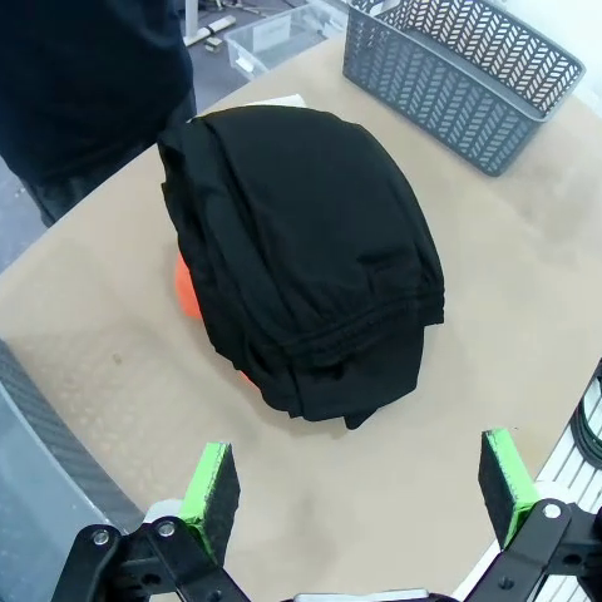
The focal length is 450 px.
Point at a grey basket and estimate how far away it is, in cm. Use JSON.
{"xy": [435, 65], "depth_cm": 49.3}
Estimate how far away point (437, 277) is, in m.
0.38
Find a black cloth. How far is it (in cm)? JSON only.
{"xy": [307, 245], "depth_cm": 30.4}
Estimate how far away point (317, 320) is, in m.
0.31
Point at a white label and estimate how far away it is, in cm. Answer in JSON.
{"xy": [274, 31], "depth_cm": 180.7}
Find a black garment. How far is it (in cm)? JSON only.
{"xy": [68, 82], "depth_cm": 47.7}
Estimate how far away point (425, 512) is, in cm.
40.8
